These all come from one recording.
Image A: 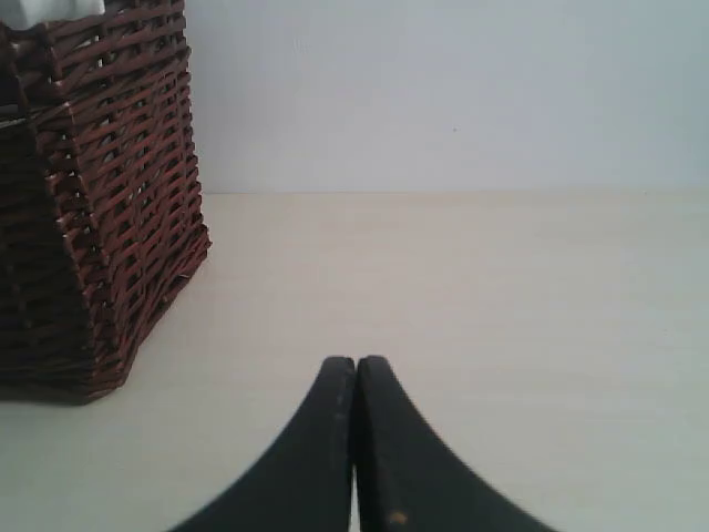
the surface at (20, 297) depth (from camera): 13.3 inches
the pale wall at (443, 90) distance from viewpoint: 24.7 inches
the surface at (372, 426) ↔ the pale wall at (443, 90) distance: 23.1 inches
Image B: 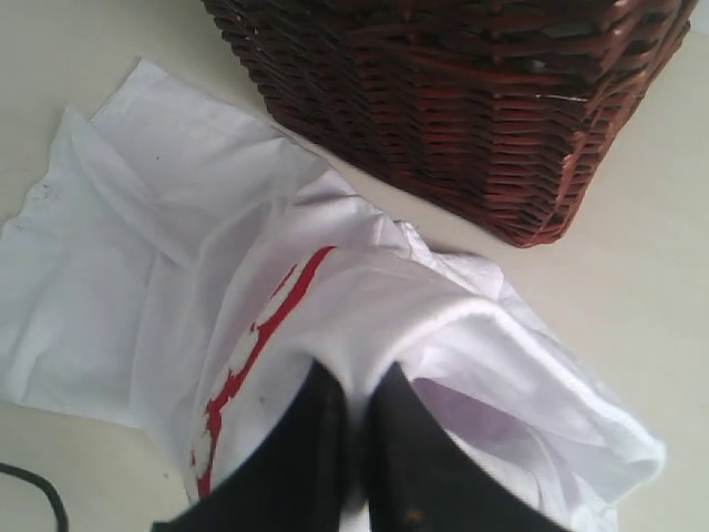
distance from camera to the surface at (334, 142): 17.6 inches
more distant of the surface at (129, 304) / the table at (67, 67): the table at (67, 67)
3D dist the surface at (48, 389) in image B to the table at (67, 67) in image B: 13.4 inches
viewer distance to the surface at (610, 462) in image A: 13.0 inches
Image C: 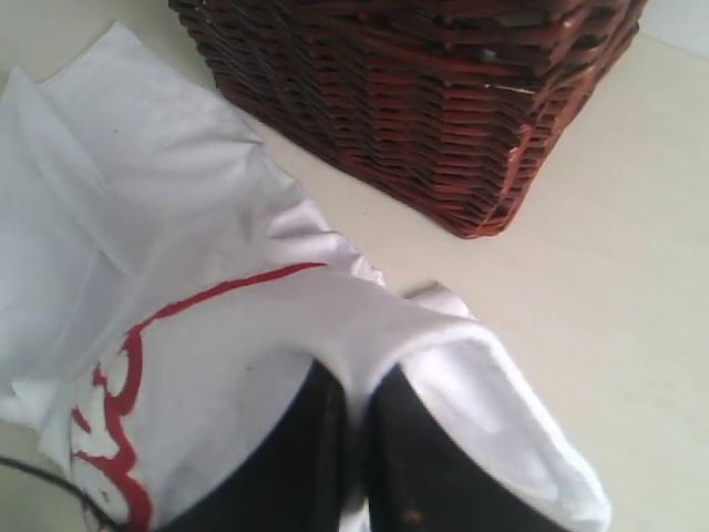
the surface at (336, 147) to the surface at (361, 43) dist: 6.2 inches
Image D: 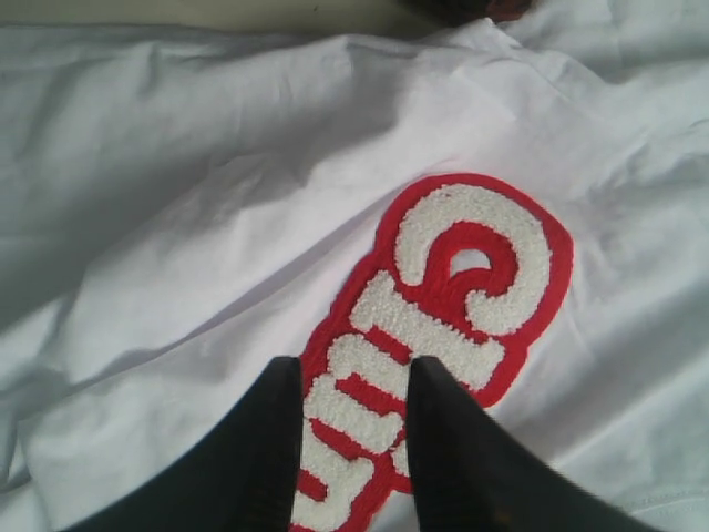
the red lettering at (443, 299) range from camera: 10.0 inches
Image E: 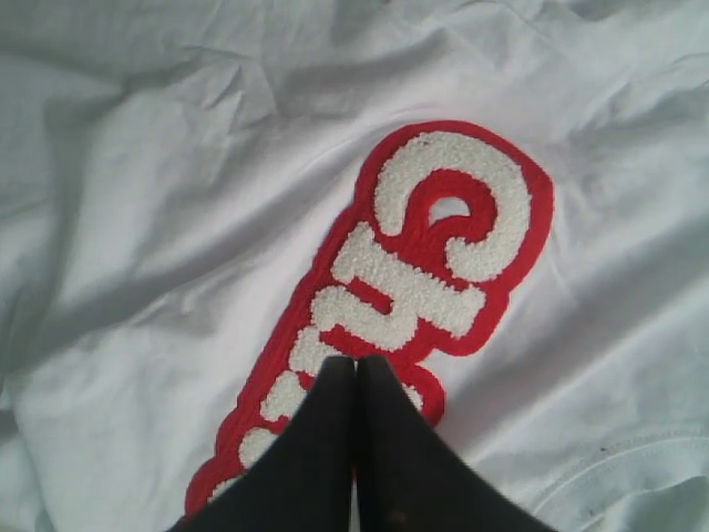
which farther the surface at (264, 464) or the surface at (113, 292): the surface at (113, 292)
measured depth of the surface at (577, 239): 9.8 inches
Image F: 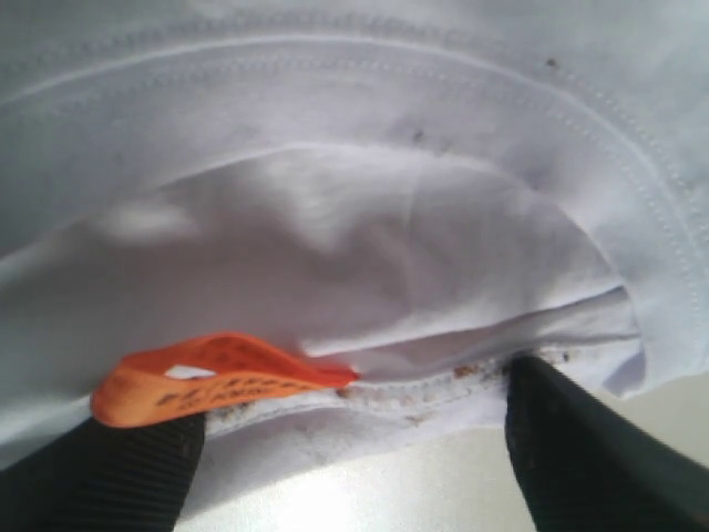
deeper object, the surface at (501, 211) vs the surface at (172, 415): the surface at (501, 211)
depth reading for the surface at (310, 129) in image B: 17.9 inches
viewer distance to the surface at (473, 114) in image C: 10.3 inches
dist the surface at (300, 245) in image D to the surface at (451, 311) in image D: 3.0 inches
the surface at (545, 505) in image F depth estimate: 3.9 inches
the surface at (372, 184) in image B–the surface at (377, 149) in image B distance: 2.4 inches
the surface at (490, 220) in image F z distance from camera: 4.9 inches
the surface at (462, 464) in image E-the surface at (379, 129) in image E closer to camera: the surface at (462, 464) in image E
